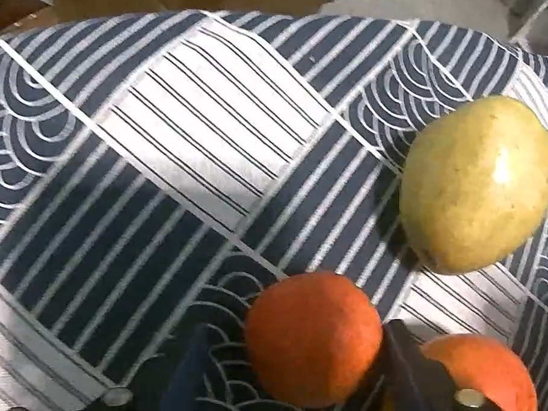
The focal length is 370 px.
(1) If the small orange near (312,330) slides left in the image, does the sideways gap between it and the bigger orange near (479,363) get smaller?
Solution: no
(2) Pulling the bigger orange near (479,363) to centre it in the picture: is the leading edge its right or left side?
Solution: left
